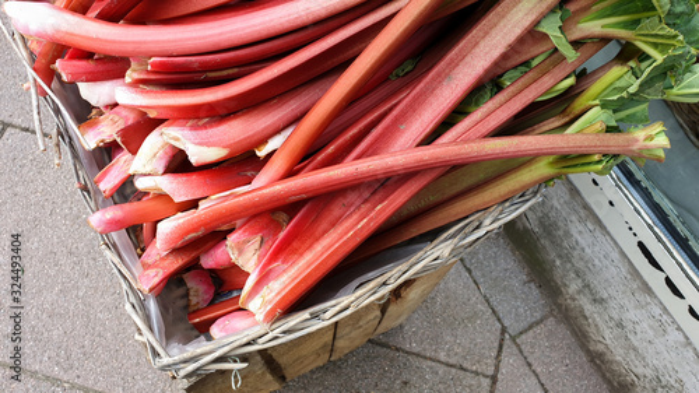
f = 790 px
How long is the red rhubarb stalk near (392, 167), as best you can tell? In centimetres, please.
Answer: 41.9 centimeters.
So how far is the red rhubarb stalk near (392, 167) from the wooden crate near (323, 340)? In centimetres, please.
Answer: 22.9 centimeters.
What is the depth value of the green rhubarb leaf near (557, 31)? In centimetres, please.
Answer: 65.2 centimeters.
